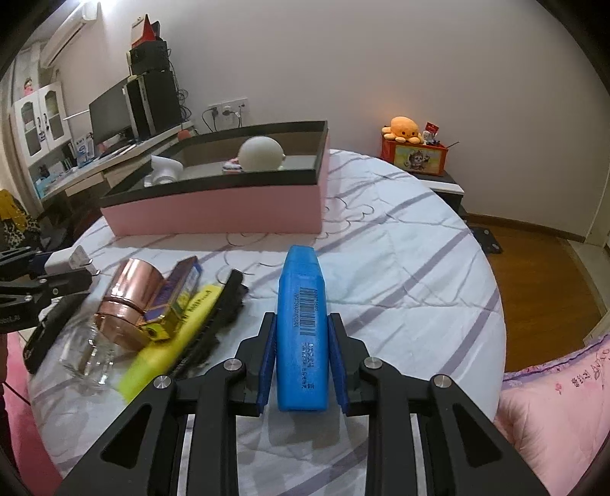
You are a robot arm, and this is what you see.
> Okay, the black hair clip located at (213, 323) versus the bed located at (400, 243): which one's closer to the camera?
The black hair clip, I think.
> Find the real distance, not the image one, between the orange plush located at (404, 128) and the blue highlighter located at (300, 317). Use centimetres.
roughly 114.0 centimetres
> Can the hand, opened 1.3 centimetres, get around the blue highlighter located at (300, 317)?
no
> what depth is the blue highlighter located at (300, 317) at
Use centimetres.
I'd estimate 10.8 centimetres.
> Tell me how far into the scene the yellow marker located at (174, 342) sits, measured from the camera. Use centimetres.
About 12.2 centimetres from the camera.
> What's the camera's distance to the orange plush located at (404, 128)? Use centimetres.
90.4 centimetres from the camera.
